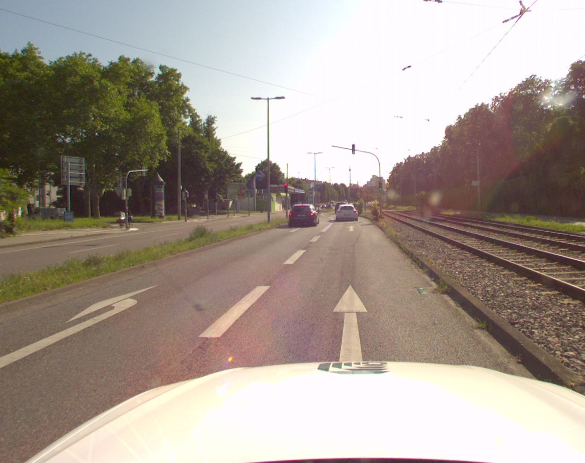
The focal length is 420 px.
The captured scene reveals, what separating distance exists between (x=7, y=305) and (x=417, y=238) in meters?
13.9

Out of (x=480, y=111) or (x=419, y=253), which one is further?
(x=480, y=111)

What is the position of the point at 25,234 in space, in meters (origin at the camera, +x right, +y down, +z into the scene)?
(-16.62, 0.07, 29.60)

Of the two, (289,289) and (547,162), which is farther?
(547,162)

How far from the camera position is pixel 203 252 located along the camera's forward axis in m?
15.0

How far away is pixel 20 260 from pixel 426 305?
14591 mm

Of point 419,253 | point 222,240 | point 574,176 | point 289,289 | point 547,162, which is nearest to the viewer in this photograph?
point 289,289

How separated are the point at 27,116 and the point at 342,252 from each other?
48.9 m

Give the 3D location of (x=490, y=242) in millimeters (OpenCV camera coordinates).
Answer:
(7307, 385, 14814)

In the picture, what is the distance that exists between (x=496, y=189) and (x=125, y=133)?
42.0 m

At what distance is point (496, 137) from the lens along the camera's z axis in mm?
40171

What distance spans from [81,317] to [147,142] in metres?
47.3

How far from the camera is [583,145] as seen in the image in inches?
1204

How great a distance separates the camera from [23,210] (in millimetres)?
27907

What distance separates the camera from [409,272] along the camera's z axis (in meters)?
9.55

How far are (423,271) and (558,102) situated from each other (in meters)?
39.7

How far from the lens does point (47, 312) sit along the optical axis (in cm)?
694

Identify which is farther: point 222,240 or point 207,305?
point 222,240

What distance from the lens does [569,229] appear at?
16840mm

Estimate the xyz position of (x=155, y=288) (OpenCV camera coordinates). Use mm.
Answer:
(-2518, 1046, 8619)

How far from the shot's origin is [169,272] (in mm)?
10590

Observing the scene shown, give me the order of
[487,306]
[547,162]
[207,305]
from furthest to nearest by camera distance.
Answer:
[547,162], [207,305], [487,306]

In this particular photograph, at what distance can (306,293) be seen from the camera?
7.71 m
